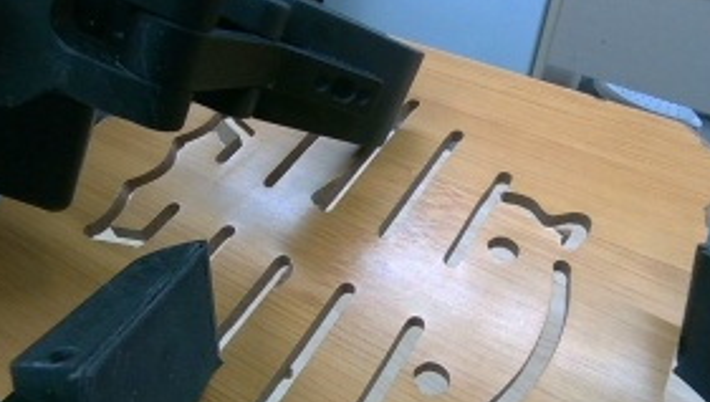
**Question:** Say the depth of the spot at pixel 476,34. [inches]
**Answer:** 61.1in

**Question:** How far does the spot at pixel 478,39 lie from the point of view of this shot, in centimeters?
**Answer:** 155.8cm

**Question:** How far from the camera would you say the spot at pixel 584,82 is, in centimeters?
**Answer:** 206.4cm

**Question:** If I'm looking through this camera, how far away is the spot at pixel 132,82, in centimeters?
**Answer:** 7.4cm

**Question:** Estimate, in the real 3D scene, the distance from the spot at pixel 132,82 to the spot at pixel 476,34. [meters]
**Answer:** 1.589m

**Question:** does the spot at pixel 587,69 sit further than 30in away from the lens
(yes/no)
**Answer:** yes

